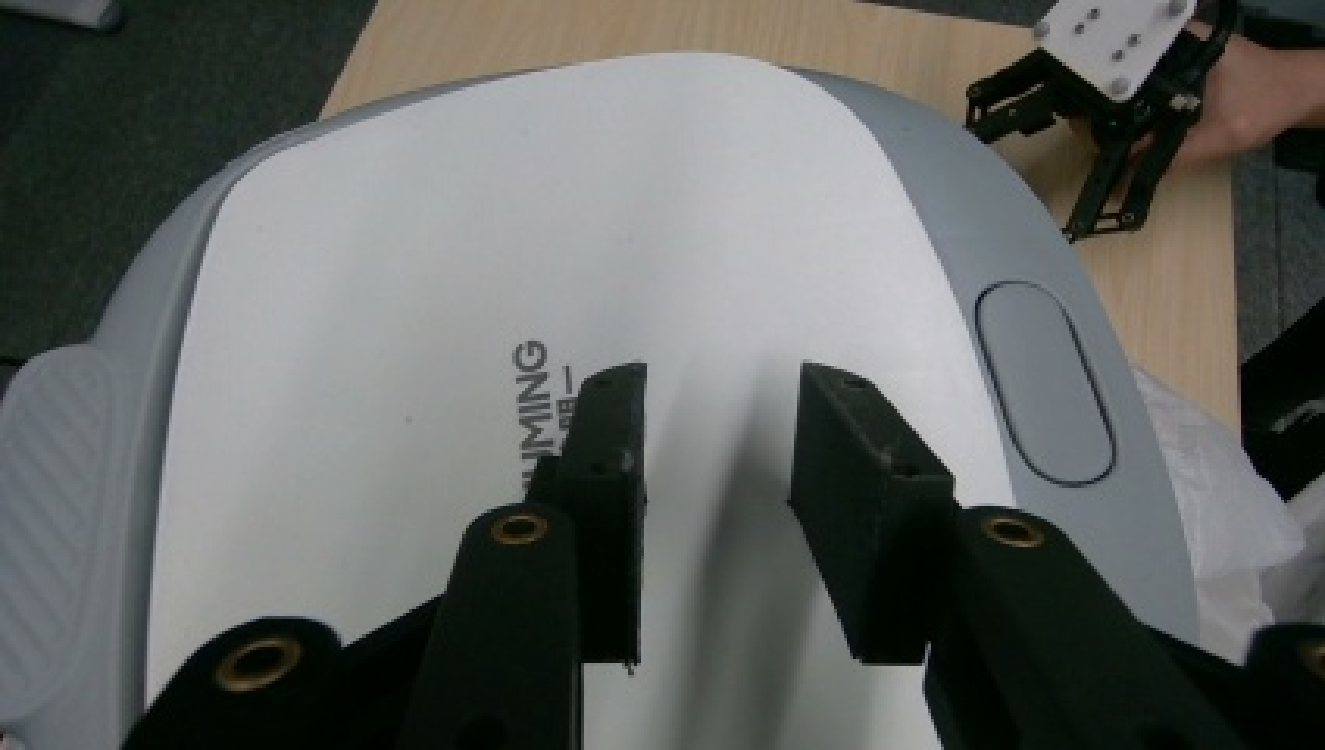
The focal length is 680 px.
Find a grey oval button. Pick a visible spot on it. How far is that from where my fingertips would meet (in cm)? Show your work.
Where the fingertips would meet: at (720, 420), depth ≈ 11.4 cm
Grey oval button: at (1045, 379), depth ≈ 13.0 cm
Forward = object depth - fingertip depth = 13.0 - 11.4 = 1.6 cm
Right of the fingertips ≈ 6.4 cm
Down from the fingertips ≈ -0.7 cm
Distance = √(forward² + right² + down²) = √(1.6² + 6.4² + (-0.7)²) = 6.6 cm
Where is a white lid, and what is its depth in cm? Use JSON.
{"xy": [470, 282], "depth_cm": 14.1}
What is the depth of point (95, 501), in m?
0.123
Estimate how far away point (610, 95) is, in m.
0.155
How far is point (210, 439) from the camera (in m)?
0.129
